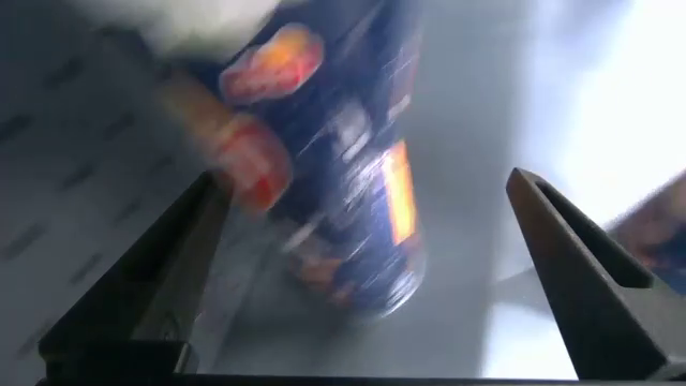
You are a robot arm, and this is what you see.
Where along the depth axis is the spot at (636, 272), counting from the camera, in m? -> approx. 0.082 metres
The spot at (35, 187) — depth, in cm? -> approx. 10.8 centimetres
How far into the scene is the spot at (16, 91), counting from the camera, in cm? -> approx. 9.9 centimetres
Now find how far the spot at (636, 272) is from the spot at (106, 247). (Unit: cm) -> approx. 16.9 centimetres
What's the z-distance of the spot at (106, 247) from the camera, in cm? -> approx. 13.4 centimetres
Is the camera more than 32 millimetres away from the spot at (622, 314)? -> yes
